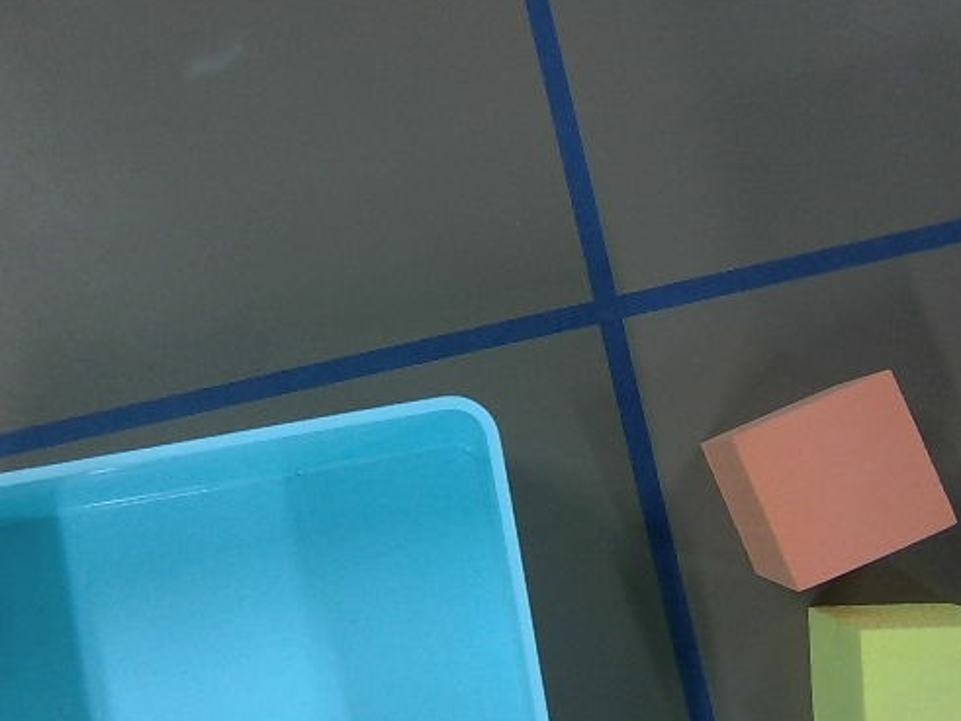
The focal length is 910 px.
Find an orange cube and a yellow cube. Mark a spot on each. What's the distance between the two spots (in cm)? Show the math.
Orange cube: at (826, 480), depth ~ 32.7 cm
Yellow cube: at (920, 704), depth ~ 32.6 cm
Offset in the image plane ~ 8.7 cm
Depth offset = 32.7 - 32.6 = 0.1 cm
Straight-line distance = sqrt(offset in the image plane**2 + depth offset**2) = sqrt(8.7**2 + 0.1**2) = 8.7 cm
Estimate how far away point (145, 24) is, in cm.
39.3
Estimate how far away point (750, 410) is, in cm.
38.5
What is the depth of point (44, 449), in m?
0.39
